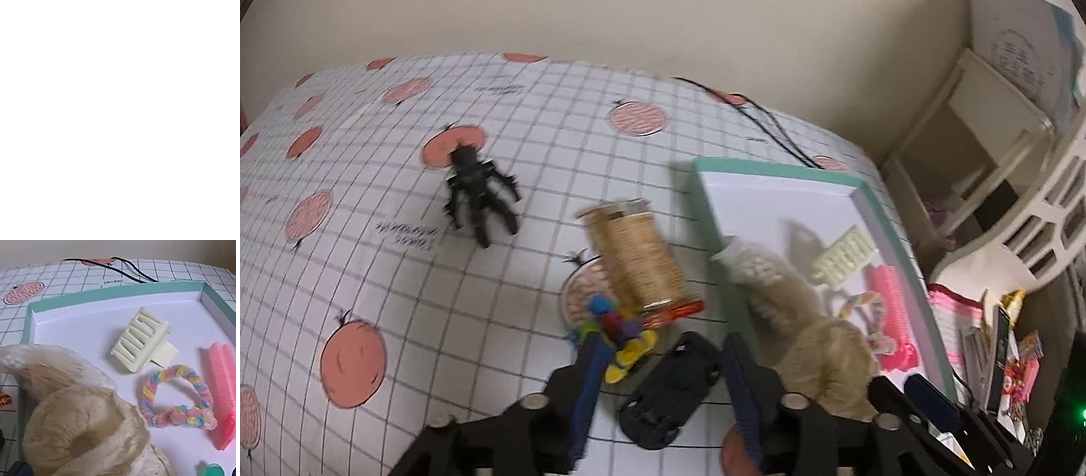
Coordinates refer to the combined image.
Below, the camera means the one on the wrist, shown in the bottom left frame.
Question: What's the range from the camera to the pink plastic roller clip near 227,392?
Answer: around 17.6 centimeters

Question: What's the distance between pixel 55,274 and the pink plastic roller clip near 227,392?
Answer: around 34.5 centimeters

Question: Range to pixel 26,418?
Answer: around 16.9 centimeters

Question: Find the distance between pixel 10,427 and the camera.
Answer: around 18.7 centimeters

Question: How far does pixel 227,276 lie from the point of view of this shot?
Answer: around 39.8 centimeters

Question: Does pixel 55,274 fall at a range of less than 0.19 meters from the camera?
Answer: nope

